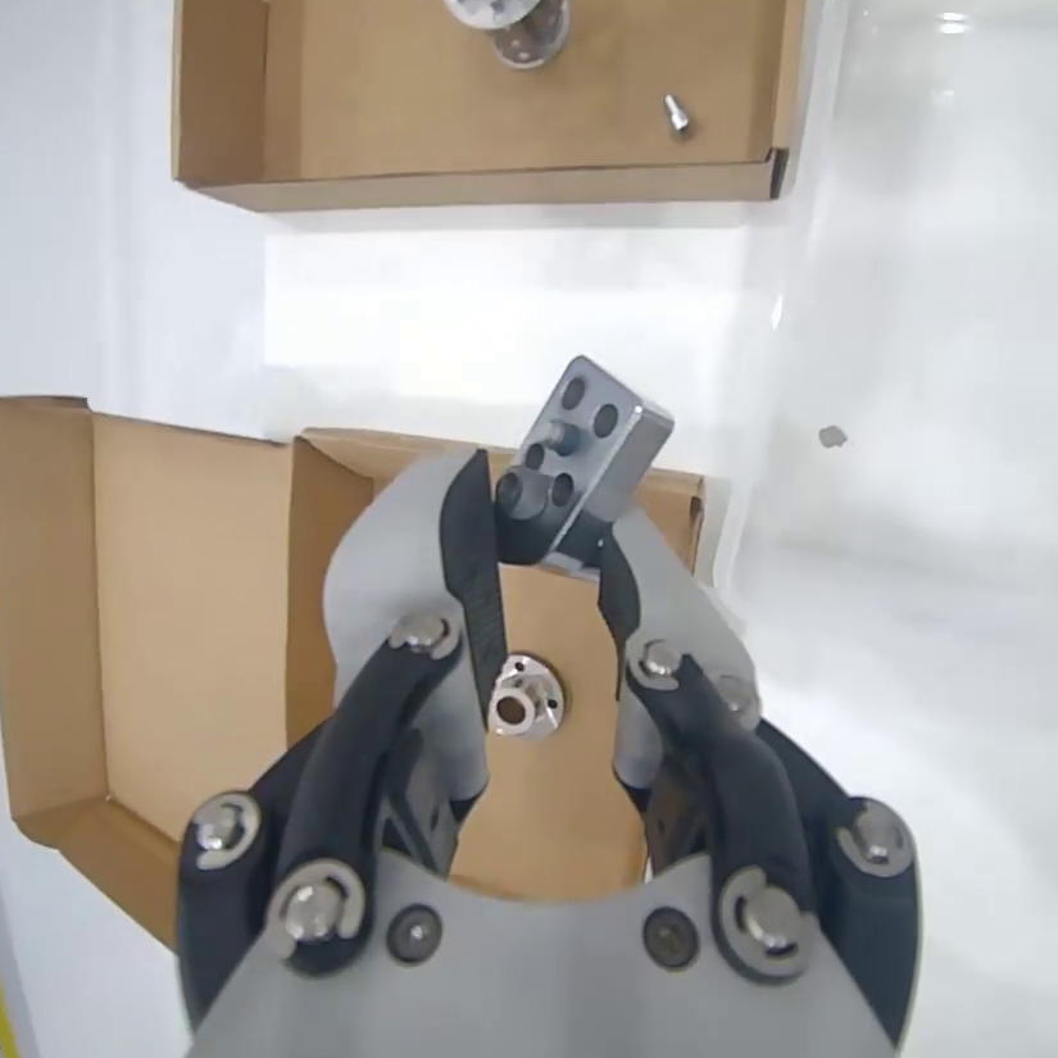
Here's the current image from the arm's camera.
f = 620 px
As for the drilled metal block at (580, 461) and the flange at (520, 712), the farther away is the flange.
